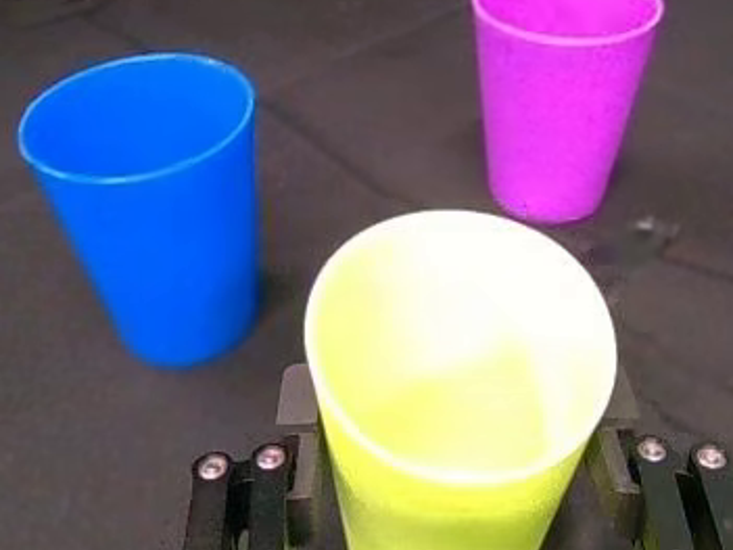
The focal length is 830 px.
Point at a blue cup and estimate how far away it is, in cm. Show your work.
Location: (138, 143)
Edge pixels: (134, 57), (144, 360)
Span in pixels = √((144 − 134)² + (360 − 57)²) = 303 px
Physical span ≈ 9.3 cm
Depth = focal length × physical span / span in pixels = 830 × 9.3 / 303 = 25.5 cm
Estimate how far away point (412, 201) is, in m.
0.32
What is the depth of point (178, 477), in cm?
22.6
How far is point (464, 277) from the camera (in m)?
0.18
